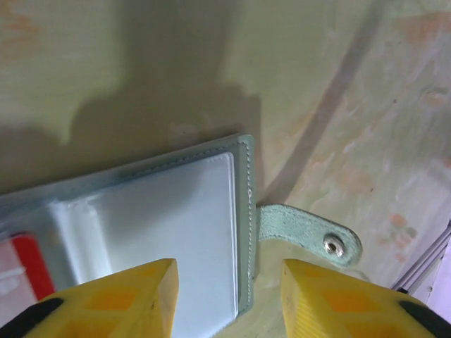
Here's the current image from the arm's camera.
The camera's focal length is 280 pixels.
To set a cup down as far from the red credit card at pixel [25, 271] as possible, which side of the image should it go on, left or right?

right

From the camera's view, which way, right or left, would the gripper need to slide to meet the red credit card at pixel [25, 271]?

left

